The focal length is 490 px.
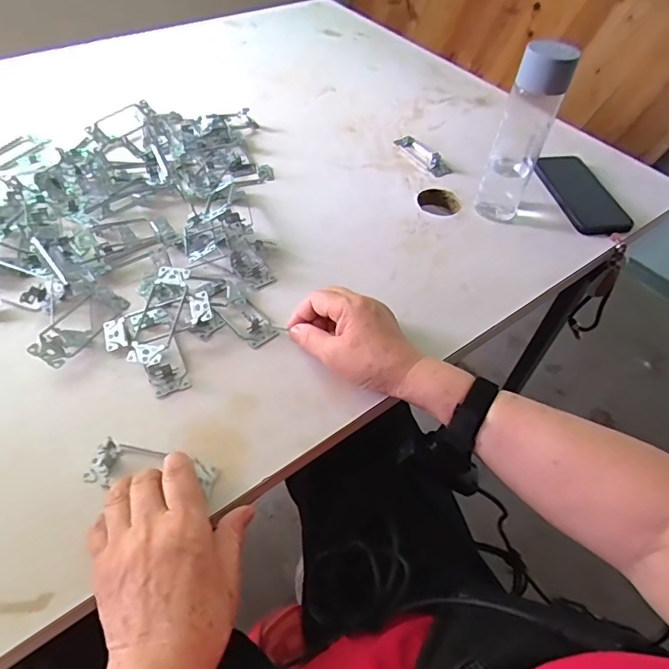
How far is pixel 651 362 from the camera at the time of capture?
134.4cm

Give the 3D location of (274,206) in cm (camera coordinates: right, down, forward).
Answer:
(-7.8, -16.5, 63.3)

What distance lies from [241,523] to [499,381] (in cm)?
102.6

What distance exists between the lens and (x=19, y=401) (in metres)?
0.45

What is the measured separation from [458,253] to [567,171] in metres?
0.27

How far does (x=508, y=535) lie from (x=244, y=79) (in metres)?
0.79

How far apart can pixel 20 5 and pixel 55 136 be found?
0.96m

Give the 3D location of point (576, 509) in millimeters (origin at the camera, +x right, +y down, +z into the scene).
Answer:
(180, 130, 365)

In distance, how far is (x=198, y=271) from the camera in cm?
55.6

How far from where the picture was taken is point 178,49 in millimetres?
868

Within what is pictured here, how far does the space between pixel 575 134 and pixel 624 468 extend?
623mm

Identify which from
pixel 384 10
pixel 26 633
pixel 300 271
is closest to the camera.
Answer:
pixel 26 633

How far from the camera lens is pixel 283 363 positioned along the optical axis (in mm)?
484

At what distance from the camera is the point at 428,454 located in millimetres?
431

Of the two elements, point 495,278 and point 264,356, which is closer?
point 264,356

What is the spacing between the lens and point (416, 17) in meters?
1.52

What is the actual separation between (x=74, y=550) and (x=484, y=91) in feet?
2.88

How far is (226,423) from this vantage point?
0.44 metres

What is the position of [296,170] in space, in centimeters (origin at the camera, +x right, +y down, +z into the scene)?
(-5.3, -22.9, 68.7)

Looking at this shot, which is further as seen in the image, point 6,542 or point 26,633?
point 6,542

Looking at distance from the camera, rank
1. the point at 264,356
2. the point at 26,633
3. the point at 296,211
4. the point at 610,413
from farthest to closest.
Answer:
the point at 610,413 → the point at 296,211 → the point at 264,356 → the point at 26,633

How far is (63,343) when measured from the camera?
0.47 metres

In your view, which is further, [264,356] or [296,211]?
[296,211]
